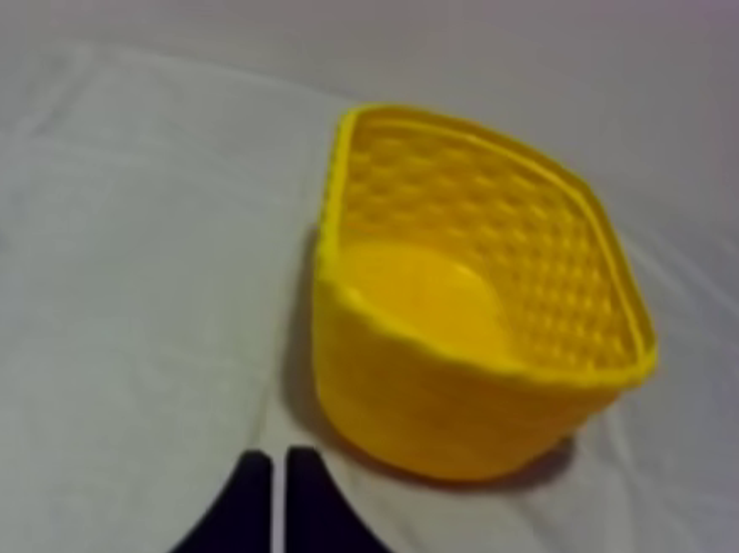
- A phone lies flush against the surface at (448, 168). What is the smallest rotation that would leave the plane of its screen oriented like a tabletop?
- 86°
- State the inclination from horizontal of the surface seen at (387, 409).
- 81°
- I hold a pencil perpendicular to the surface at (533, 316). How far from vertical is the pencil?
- 72°
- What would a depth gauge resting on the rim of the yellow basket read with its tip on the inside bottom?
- 0.105 metres
